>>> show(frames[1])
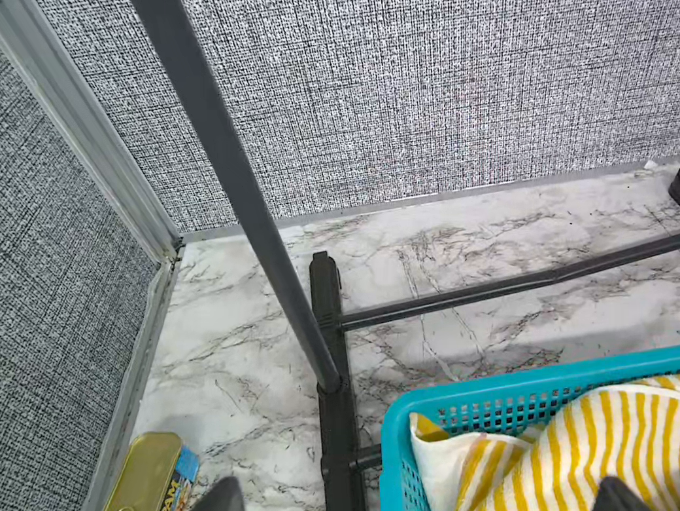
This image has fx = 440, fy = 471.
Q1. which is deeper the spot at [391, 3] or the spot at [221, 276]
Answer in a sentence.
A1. Measured from the camera, the farther of the spot at [391, 3] and the spot at [221, 276] is the spot at [221, 276].

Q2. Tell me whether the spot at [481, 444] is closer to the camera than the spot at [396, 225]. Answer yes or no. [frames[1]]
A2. Yes.

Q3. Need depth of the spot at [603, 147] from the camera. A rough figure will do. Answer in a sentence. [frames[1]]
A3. Relative to the camera, the spot at [603, 147] sits at a depth of 638 mm.

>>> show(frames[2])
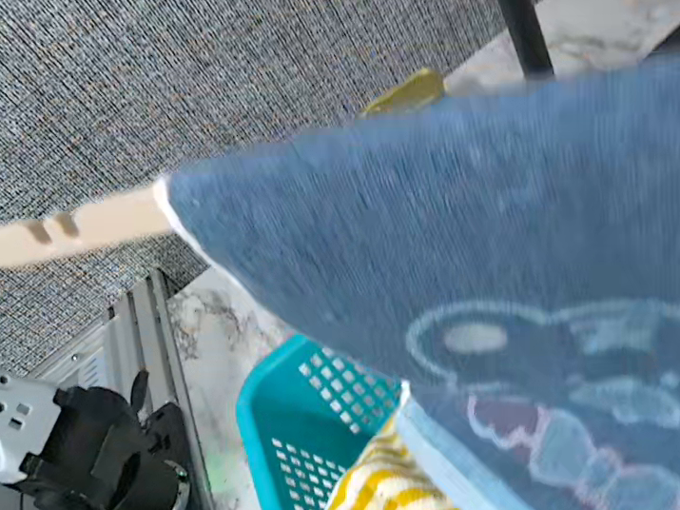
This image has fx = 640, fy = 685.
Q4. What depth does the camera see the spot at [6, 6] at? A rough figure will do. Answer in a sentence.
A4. The spot at [6, 6] lies at roughly 636 mm from the camera.

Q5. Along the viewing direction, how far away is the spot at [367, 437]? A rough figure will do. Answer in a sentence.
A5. Relative to the camera, the spot at [367, 437] sits at a depth of 499 mm.

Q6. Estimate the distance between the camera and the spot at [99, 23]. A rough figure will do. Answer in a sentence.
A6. From the lens, the spot at [99, 23] is about 668 mm away.

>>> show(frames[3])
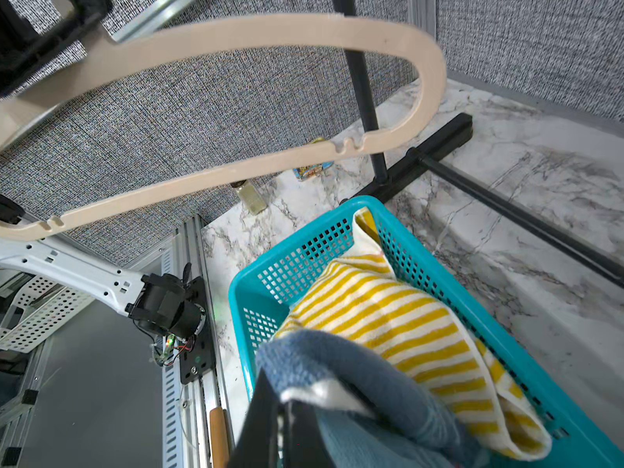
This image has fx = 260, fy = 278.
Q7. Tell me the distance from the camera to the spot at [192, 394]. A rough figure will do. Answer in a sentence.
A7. The estimated depth of the spot at [192, 394] from the camera is 442 mm.

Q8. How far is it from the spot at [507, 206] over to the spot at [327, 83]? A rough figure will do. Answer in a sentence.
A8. The spot at [507, 206] and the spot at [327, 83] are 476 mm apart.

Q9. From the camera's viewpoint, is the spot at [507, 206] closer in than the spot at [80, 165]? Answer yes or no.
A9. Yes.

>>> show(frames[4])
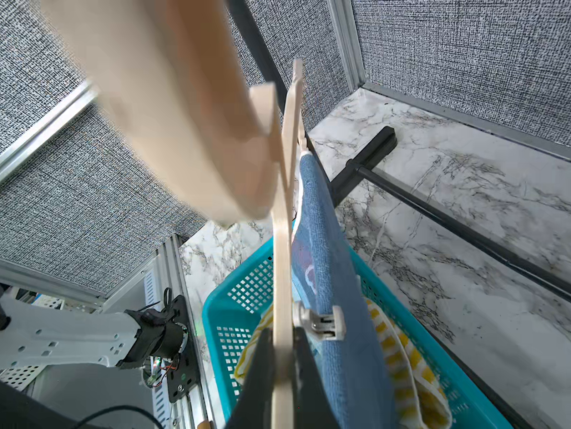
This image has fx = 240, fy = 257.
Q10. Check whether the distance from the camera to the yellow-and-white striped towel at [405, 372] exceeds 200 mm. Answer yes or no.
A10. Yes.

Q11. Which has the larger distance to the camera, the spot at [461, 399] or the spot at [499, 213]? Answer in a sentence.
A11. Of the two, the spot at [461, 399] and the spot at [499, 213], the farther is the spot at [499, 213].

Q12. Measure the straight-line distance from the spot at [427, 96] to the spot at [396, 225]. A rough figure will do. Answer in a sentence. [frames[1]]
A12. The spot at [396, 225] lies at a distance from the spot at [427, 96] of about 175 mm.

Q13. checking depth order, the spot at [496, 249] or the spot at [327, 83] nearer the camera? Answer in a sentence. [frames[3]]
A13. For the spot at [496, 249] versus the spot at [327, 83], closer to the camera is the spot at [496, 249].

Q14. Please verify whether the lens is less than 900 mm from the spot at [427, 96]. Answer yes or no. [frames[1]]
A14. Yes.

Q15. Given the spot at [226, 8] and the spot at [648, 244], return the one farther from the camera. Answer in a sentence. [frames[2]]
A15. Between the spot at [226, 8] and the spot at [648, 244], the one lying at greater depth is the spot at [226, 8].

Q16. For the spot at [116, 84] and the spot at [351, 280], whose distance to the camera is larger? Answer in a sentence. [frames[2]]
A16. Between the spot at [116, 84] and the spot at [351, 280], the one lying at greater depth is the spot at [116, 84].

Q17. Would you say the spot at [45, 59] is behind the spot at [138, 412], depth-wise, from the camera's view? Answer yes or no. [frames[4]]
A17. No.

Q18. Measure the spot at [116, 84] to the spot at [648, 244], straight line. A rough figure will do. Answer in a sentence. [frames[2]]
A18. Measured point to point, the spot at [116, 84] and the spot at [648, 244] are 647 mm apart.

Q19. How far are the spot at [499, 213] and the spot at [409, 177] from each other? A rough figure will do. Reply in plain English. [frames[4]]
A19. Straight-line distance, the spot at [499, 213] to the spot at [409, 177]: 152 mm.

